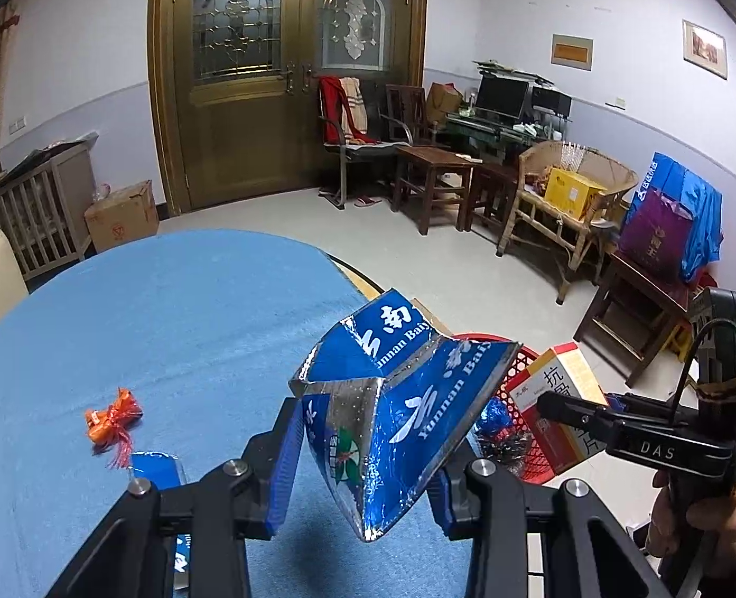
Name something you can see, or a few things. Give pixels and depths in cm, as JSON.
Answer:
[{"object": "crushed blue carton", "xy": [387, 411], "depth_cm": 9.5}, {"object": "blue tablecloth", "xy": [144, 332], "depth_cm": 35.6}]

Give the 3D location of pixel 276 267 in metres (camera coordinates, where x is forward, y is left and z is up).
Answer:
(0.487, 0.142, 0.051)

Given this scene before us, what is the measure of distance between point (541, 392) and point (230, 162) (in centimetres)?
259.0

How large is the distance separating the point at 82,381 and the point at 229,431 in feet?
0.753

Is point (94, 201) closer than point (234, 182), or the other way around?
point (94, 201)

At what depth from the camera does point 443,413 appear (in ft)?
0.271

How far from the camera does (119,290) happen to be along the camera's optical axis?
426 mm

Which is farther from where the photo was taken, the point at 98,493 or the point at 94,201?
the point at 94,201

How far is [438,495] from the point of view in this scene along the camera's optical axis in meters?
0.073

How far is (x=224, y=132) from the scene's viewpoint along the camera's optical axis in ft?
6.681

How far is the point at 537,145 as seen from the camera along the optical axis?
1.599m

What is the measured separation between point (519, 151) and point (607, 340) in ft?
4.663

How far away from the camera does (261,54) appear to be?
5.899 ft

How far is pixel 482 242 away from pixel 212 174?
2030 millimetres

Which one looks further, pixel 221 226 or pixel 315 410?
pixel 221 226

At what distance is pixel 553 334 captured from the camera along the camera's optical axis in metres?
1.338

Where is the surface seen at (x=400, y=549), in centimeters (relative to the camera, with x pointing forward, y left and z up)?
(19.0, -2.7, -18.7)

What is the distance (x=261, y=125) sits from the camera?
7.040 ft
